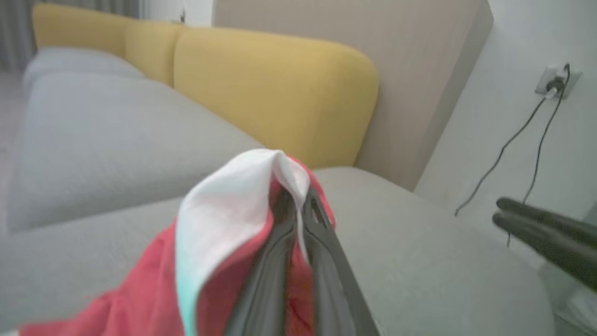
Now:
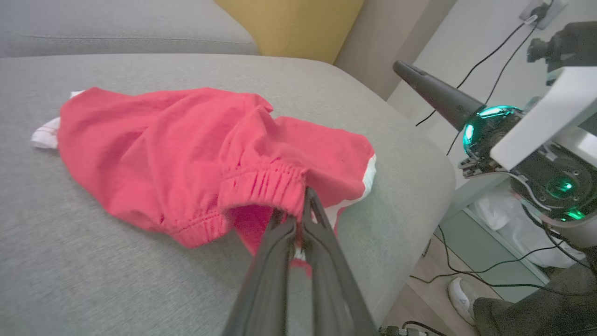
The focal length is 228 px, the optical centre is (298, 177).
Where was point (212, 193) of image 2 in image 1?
out of view
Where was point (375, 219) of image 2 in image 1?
out of view
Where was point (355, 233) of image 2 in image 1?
out of view
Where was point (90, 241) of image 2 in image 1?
out of view
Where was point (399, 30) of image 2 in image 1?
[418, 123]
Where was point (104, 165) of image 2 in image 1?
out of view
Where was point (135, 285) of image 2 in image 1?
out of view
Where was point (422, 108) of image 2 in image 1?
[459, 191]
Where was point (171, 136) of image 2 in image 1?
out of view
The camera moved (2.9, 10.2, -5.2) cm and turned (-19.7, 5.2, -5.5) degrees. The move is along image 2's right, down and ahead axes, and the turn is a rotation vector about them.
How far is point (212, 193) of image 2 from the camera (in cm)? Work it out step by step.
Same point in image 1: out of view, so can't triangulate
Depth by eye: about 15.6 cm
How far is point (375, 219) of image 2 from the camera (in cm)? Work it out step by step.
Same point in image 1: out of view, so can't triangulate
Depth by eye: about 30.7 cm
